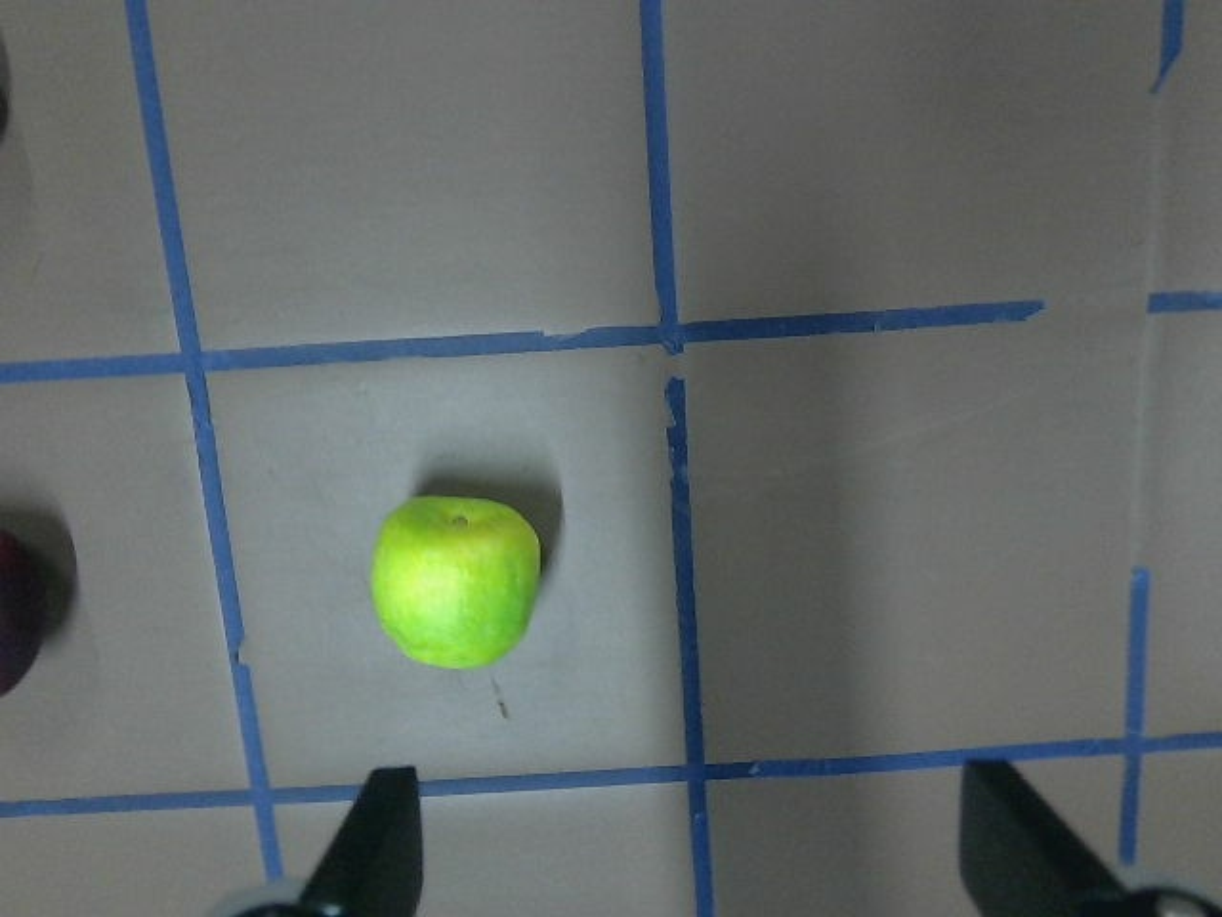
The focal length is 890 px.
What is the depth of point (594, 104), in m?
0.42
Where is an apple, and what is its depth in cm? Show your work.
Location: (455, 558)
Endpoints: (455, 497), (455, 667)
Apparent size = 667 - 497 = 170 px
Actual size ≈ 8.0 cm
Depth = focal length × actual size / apparent size = 890 × 8.0 / 170 = 41.9 cm
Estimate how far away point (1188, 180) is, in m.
0.42
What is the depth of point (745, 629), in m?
0.47
